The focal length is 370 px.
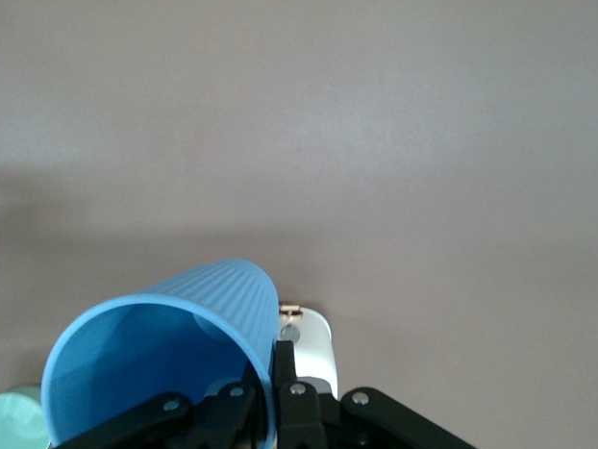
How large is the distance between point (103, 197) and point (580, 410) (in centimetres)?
83.7

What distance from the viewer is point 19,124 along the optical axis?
1.792 feet

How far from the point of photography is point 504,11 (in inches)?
20.36

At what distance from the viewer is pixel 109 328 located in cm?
16.5

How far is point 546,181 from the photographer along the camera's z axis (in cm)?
55.2

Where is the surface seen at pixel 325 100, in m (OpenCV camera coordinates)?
(0.038, -0.180, 0.538)

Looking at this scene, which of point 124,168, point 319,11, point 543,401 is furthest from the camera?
point 543,401

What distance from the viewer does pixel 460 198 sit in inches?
21.96

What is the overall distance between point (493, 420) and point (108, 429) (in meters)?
0.692

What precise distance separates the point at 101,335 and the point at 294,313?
0.404m

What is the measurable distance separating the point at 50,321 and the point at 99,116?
1.102 feet

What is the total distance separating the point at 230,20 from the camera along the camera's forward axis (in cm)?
52.3

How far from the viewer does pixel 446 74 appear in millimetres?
531

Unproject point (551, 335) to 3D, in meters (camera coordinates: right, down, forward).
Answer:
(0.404, 0.177, 0.589)

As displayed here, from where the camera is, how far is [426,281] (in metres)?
0.577

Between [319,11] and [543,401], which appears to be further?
[543,401]

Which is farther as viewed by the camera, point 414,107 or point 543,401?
point 543,401

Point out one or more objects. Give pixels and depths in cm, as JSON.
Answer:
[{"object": "blue cup", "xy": [172, 353], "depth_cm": 20.8}]
